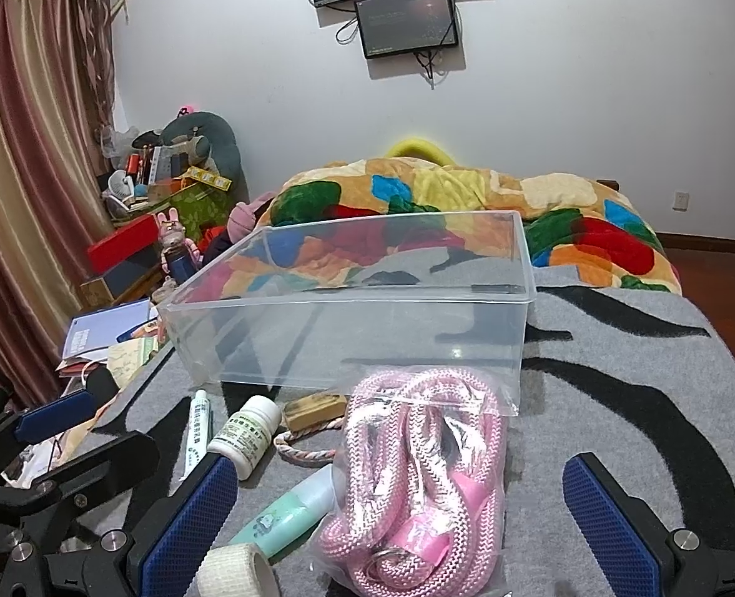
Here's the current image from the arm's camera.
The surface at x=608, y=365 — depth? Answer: Approx. 22.3 cm
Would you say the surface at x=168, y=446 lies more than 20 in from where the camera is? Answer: No
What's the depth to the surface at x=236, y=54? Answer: Approx. 157.2 cm
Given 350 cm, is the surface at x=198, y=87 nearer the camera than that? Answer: Yes
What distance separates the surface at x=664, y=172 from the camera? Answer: Approx. 136.4 cm
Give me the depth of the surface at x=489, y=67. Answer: Approx. 138.6 cm
